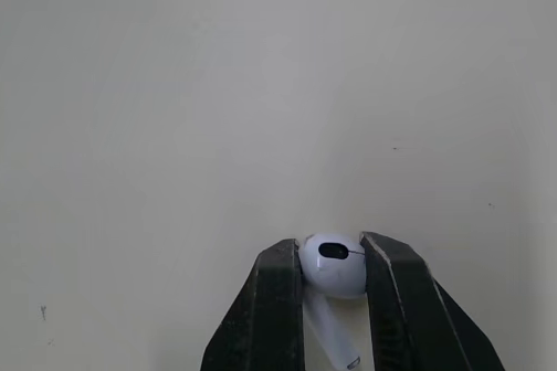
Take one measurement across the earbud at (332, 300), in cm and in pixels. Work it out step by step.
True span ≈ 2.9 cm
Edge pixels: (332, 234), (332, 363)
Apparent span = 363 − 234 = 129 px
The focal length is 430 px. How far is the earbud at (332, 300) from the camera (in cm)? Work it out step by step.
Distance from the camera = focal length × true span ÷ apparent span = 430 × 2.9 ÷ 129 = 9.7 cm
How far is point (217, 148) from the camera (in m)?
0.106
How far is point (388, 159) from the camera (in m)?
0.106
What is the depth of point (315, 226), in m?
0.105
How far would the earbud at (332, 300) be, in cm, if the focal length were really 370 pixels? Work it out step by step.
Distance from the camera = focal length × true span ÷ apparent span = 370 × 2.9 ÷ 129 = 8.3 cm
